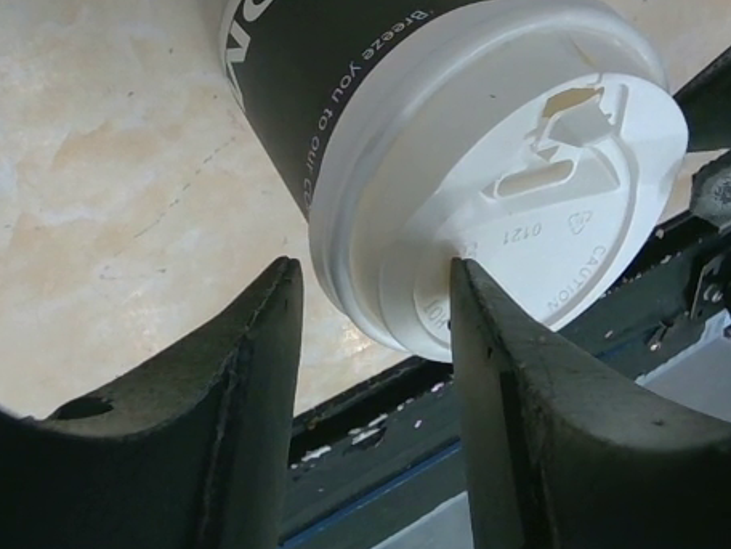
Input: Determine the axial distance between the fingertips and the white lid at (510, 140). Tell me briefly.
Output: 5mm or so.
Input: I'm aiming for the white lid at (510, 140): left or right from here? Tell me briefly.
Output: right
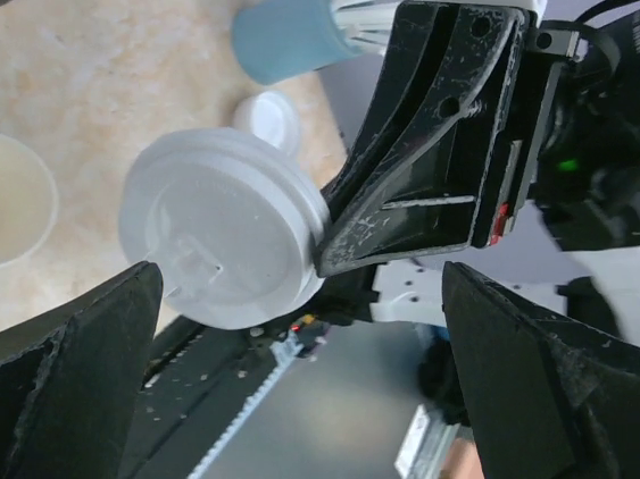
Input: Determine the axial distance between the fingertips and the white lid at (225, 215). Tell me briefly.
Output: 31mm or so.
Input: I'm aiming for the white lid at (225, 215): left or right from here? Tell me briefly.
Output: left
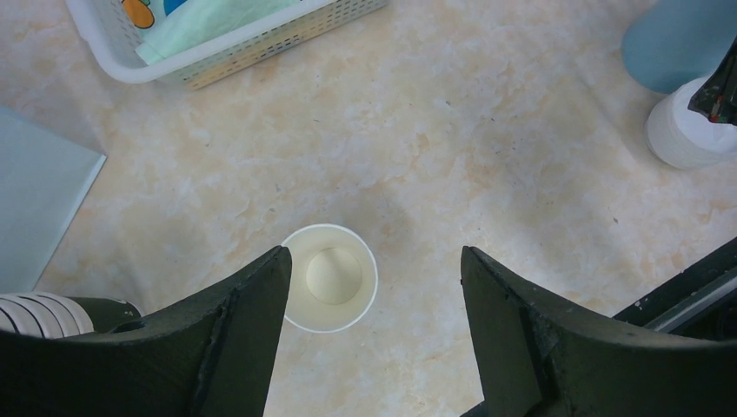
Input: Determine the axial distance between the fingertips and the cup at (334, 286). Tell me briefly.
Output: 118mm or so.
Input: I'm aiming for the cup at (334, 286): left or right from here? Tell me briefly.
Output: left
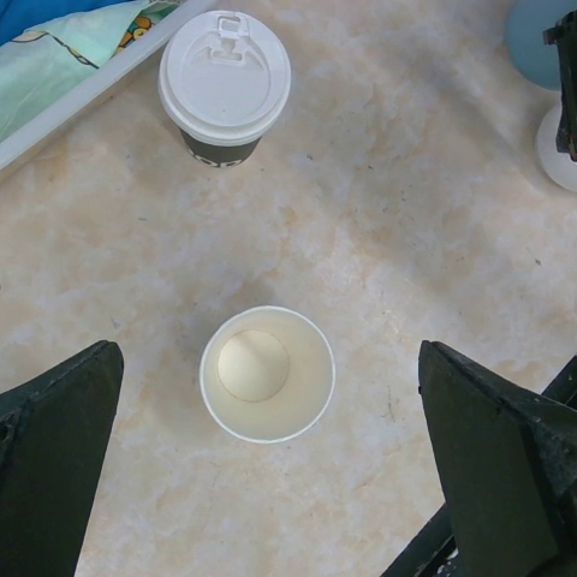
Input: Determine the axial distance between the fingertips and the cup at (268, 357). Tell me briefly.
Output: 161mm or so.
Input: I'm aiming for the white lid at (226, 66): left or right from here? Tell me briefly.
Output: left
